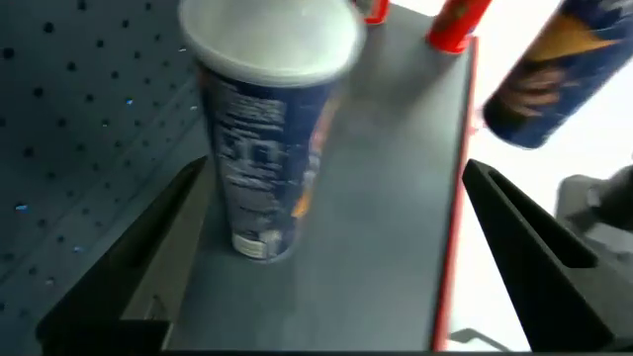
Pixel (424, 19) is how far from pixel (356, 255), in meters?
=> 0.432 m
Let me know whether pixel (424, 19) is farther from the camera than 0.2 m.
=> yes
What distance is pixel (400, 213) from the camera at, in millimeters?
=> 322 mm
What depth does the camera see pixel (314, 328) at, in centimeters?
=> 25.6 cm
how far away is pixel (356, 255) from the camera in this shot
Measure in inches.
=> 11.5 in
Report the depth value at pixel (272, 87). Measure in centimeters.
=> 12.5 cm
